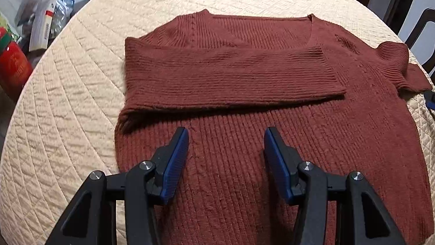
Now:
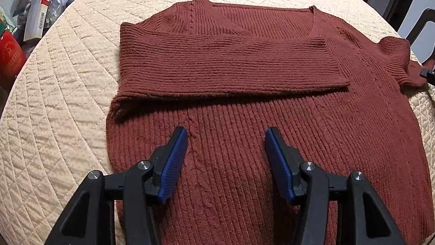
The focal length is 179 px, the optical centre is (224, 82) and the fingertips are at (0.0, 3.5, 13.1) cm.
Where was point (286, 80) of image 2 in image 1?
[283, 91]
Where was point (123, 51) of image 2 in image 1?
[128, 65]
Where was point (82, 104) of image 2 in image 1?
[90, 115]
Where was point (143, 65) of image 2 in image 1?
[148, 79]
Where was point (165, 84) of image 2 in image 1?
[169, 96]
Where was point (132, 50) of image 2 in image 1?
[137, 64]
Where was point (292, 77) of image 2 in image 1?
[289, 88]
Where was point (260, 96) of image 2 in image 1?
[258, 107]
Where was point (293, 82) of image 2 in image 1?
[290, 92]
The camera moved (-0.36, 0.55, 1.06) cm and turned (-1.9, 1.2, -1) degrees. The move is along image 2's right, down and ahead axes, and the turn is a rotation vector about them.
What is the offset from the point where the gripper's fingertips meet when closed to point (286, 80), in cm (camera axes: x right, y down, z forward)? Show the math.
Same point in image 1: (283, 91)
Lens distortion: small
Corrected for the turn = (283, 91) rotated by (1.9, -1.2, 1) degrees = (279, 86)
Parallax in x = 279 - 286 = -7 px, too small to triangulate
Depth ≈ 16.3 cm
Right of the camera ≈ 5.9 cm
Down from the camera ≈ -0.2 cm
Offset = (right, down, depth) - fingertips = (5.9, -0.2, 16.3) - (0.0, 3.5, 13.1) = (5.9, -3.7, 3.2) cm
Is that point where the fingertips would close? no
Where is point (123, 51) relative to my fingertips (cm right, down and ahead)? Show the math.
Same point in image 1: (128, 65)
Lens distortion: too large to triangulate
Depth ≈ 16.4 cm
Right of the camera ≈ -10.7 cm
Down from the camera ≈ -3.3 cm
Offset = (right, down, depth) - fingertips = (-10.7, -3.3, 16.4) - (0.0, 3.5, 13.1) = (-10.7, -6.8, 3.3) cm
Is that point where the fingertips would close? no
